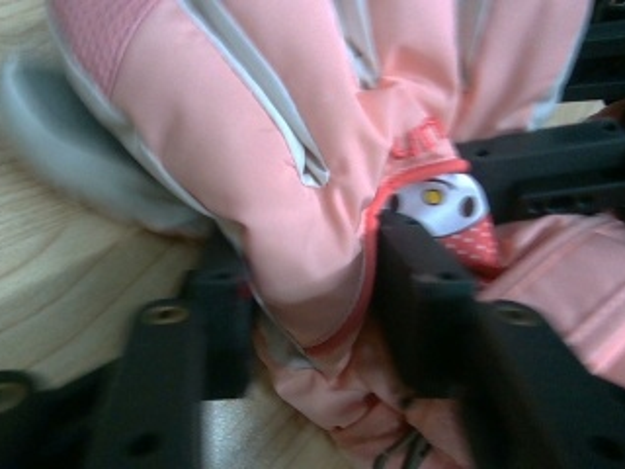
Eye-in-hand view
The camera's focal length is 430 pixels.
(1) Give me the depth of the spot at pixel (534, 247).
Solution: 3.8 inches
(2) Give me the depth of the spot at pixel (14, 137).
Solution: 3.5 inches
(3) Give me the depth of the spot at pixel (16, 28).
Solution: 3.9 inches
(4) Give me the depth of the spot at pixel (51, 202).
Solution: 3.6 inches
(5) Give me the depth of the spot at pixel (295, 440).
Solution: 4.2 inches
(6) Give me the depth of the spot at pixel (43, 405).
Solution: 2.1 inches
